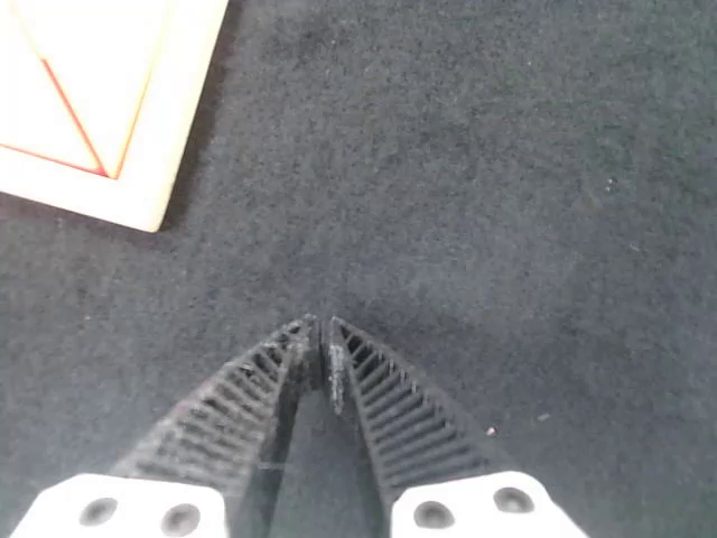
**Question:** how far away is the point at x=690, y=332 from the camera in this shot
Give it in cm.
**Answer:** 14.6 cm

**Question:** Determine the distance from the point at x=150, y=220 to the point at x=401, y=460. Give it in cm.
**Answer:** 8.8 cm

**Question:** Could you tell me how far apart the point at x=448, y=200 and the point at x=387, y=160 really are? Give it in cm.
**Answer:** 2.1 cm

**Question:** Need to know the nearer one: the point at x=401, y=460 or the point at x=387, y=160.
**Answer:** The point at x=401, y=460

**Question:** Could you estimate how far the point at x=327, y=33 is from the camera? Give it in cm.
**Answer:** 14.3 cm

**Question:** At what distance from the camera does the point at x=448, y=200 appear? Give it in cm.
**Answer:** 14.3 cm

